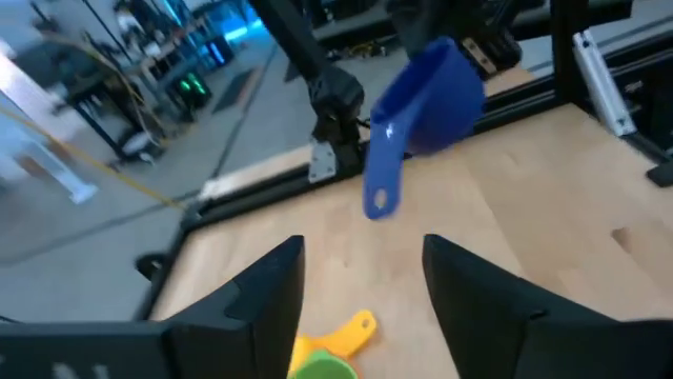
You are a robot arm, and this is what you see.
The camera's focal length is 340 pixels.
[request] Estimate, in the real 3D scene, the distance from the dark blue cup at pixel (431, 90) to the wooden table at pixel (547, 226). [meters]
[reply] Roughly 0.27 m.
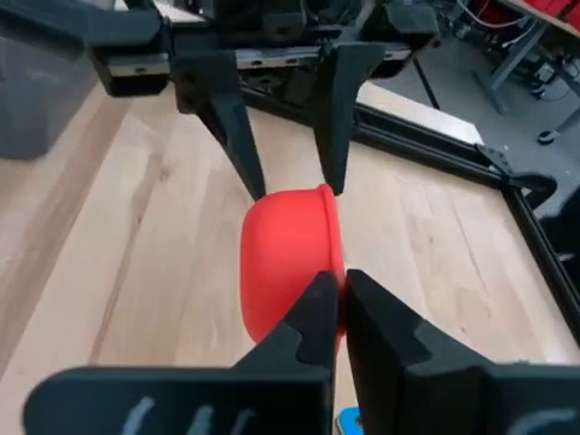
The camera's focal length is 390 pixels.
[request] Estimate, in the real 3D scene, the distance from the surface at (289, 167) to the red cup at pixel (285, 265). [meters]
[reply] Roughly 0.34 m.
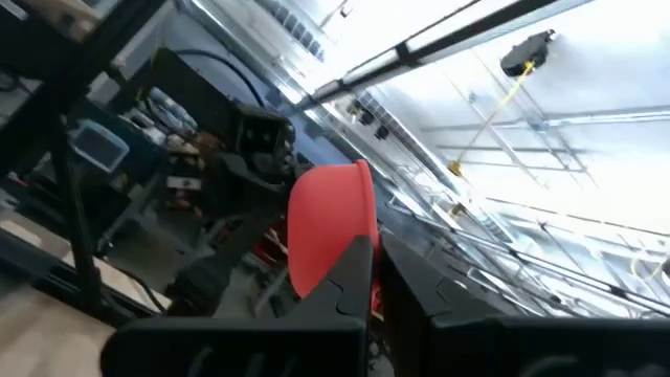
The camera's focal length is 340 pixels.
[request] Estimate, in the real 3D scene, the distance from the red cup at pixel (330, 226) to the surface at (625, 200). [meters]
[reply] Roughly 4.11 m.
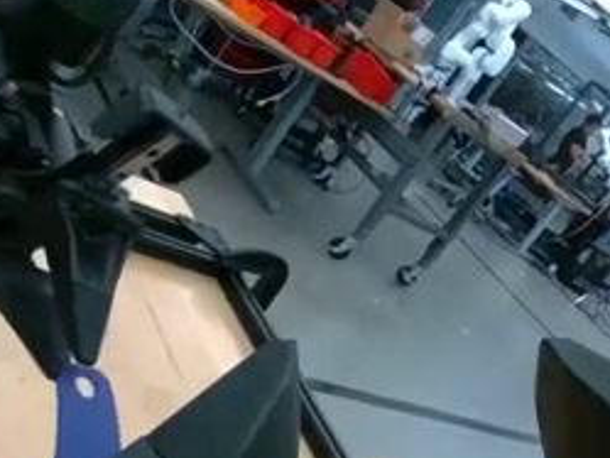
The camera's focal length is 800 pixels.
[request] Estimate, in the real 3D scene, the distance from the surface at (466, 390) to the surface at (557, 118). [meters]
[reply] Roughly 2.44 m.
